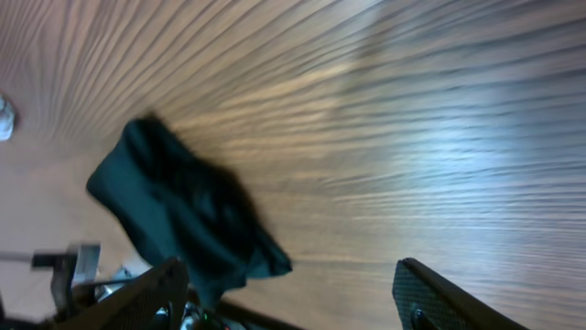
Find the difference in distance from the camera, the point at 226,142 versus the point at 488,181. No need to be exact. 4 inches
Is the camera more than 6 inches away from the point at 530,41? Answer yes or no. No
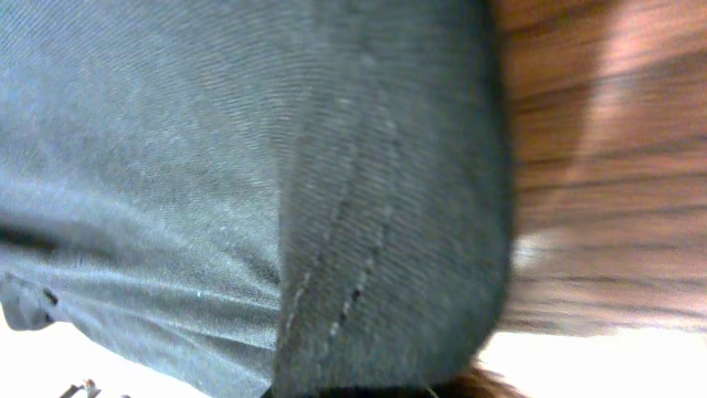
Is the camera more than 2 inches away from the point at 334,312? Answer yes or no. Yes
